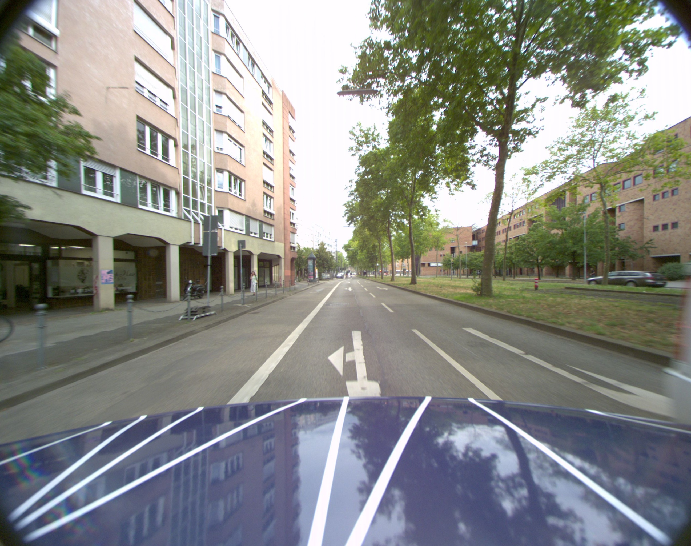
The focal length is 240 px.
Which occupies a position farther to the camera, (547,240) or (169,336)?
(547,240)

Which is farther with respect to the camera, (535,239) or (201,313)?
(535,239)

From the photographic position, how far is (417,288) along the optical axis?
749 inches

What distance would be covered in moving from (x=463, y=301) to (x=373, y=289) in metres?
11.7

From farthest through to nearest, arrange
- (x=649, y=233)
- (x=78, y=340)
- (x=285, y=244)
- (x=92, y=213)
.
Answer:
1. (x=649, y=233)
2. (x=285, y=244)
3. (x=92, y=213)
4. (x=78, y=340)

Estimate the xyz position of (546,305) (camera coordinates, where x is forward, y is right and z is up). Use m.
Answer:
(9.28, 7.62, -1.13)

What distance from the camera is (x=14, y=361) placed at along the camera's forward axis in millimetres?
4778

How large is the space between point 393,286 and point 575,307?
16784 millimetres

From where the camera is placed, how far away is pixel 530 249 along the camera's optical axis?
130 ft

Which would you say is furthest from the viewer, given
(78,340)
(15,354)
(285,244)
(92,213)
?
(285,244)

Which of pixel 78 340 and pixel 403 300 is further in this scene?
pixel 403 300

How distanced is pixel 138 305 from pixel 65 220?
544 cm

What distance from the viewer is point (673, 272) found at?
27.8 metres

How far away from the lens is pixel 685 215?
30873 mm

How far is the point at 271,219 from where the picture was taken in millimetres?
23047

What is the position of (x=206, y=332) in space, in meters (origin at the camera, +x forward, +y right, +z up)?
(7.35, -4.25, -1.70)

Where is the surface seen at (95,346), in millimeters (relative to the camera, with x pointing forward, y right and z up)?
(5627, -5831, -1638)

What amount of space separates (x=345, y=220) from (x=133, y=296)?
25608 mm

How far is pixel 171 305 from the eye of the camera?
1265 cm

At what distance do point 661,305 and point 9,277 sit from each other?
2708 centimetres

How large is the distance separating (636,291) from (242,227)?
2522 centimetres

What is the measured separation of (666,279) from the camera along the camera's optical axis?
53.5 feet

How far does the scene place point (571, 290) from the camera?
1623 cm
